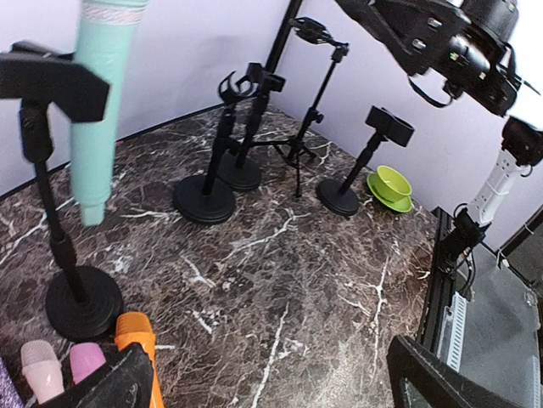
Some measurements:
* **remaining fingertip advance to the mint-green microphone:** 2.9 inches.
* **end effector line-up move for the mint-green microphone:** 3.1 inches to the left, 4.9 inches up.
